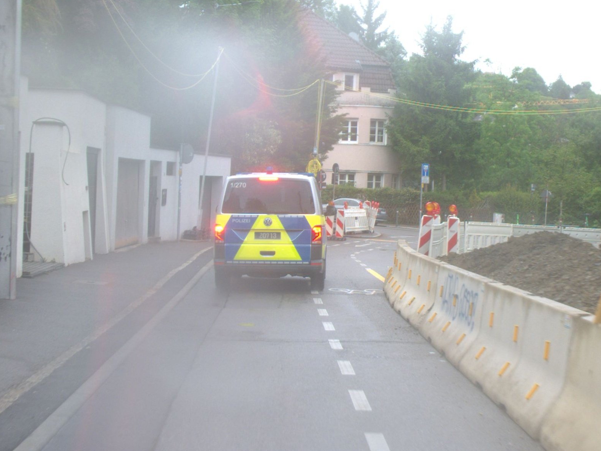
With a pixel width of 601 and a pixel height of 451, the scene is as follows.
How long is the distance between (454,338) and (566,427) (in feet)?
17.3

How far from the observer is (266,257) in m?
20.8

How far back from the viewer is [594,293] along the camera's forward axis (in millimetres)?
10832

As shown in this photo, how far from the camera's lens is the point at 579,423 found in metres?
7.83

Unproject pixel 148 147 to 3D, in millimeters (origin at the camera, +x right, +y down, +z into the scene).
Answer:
(-3940, -2002, 33765)

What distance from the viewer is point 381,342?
1394 centimetres

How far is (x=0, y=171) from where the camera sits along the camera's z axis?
663 inches

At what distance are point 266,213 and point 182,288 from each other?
70.4 inches

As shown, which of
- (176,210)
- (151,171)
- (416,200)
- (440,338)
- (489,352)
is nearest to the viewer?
(489,352)

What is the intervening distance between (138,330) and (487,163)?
62.8 metres

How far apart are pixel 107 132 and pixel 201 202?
12.2 metres

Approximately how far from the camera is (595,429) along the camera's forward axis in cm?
747

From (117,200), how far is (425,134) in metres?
45.8

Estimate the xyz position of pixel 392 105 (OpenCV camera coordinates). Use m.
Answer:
(5.39, -6.93, 76.36)

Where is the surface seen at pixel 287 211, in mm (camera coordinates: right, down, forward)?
(-207, -213, 20785)

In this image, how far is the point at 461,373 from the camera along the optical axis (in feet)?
37.6

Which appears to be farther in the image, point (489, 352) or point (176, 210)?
point (176, 210)

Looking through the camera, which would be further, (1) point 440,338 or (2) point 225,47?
(2) point 225,47

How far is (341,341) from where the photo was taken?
14126 mm

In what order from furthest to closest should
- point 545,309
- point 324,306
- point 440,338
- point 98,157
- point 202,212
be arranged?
point 202,212 > point 98,157 > point 324,306 > point 440,338 > point 545,309

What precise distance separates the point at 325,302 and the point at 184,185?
66.7 feet

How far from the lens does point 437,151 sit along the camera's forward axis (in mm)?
73688

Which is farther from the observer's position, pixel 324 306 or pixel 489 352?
pixel 324 306
